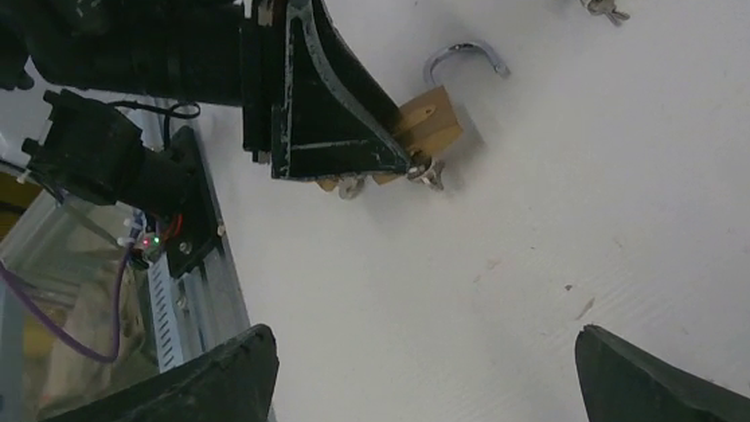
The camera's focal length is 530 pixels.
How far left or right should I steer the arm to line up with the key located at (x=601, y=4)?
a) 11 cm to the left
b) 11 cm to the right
b
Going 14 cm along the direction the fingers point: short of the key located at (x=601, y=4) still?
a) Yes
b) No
a
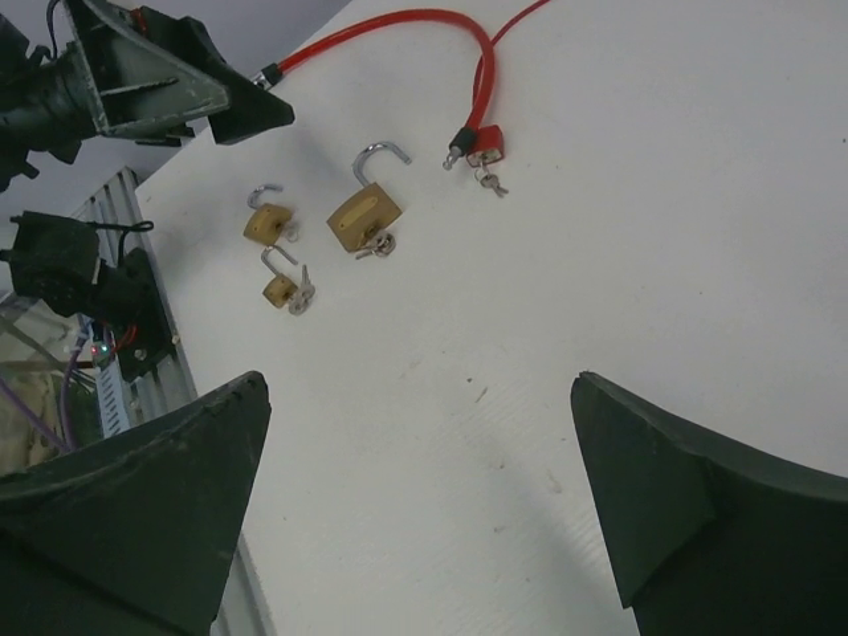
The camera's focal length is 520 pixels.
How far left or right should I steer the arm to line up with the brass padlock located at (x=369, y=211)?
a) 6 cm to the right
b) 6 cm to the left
b
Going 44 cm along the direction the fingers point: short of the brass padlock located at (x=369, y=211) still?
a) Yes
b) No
b
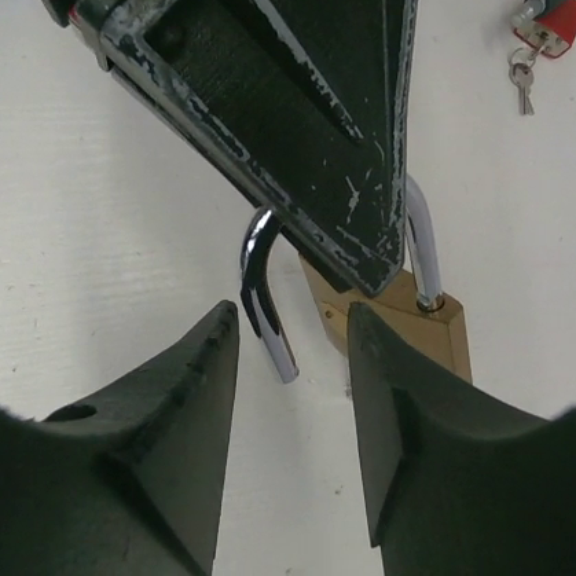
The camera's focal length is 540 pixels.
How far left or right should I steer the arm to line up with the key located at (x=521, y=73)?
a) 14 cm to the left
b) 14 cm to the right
b
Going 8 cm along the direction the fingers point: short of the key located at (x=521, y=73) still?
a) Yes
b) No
a
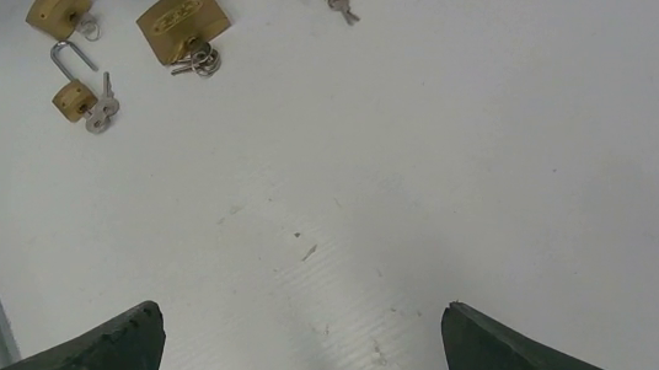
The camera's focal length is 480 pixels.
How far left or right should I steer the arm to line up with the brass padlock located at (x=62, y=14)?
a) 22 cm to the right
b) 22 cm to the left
b
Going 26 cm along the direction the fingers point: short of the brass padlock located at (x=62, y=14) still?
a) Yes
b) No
a
